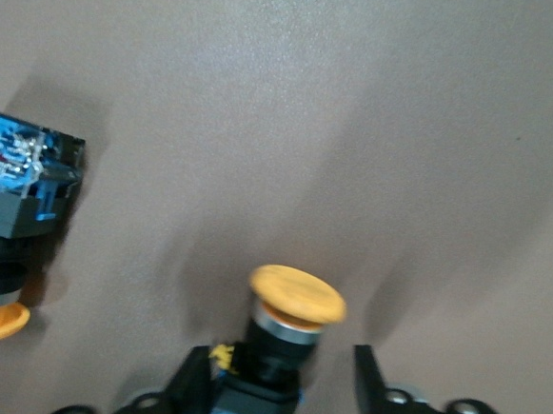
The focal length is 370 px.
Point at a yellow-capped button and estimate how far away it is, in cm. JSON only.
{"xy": [292, 291], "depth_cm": 13.9}
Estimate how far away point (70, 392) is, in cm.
16.4
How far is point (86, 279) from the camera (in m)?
0.156
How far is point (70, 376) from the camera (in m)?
0.162
